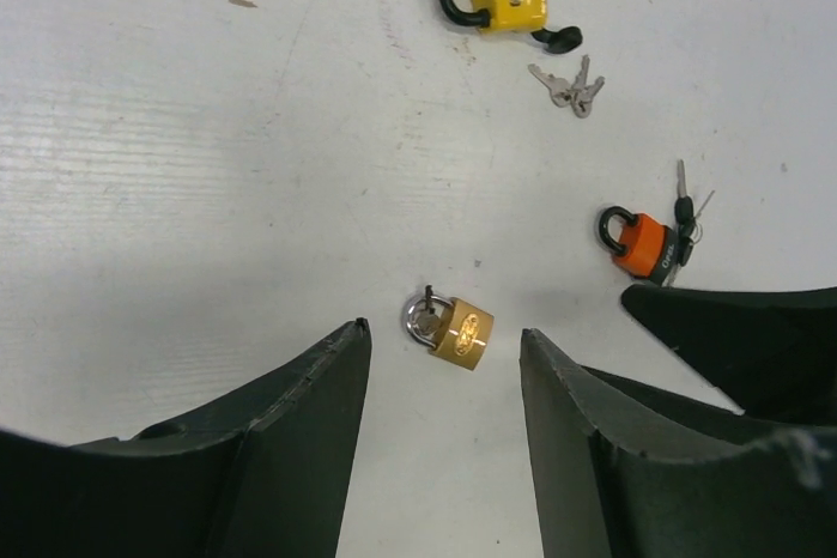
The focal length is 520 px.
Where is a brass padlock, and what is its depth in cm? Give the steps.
Location: (454, 335)
Edge pixels: (406, 310), (486, 344)
Span in pixels = √((486 - 406)² + (344 - 310)²) = 87 px
True span ≈ 5.4 cm
Depth = focal length · true span / span in pixels = 520 · 5.4 / 87 = 32.3 cm
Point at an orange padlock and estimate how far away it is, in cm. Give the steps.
Location: (644, 249)
Edge pixels: (623, 268), (651, 218)
Span in pixels = √((651 - 623)² + (268 - 218)²) = 57 px
True span ≈ 4.4 cm
Depth = focal length · true span / span in pixels = 520 · 4.4 / 57 = 40.1 cm
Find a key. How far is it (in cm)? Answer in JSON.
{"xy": [559, 90], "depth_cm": 35.1}
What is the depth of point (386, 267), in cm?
29.1
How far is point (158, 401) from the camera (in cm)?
23.4
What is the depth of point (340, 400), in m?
0.121
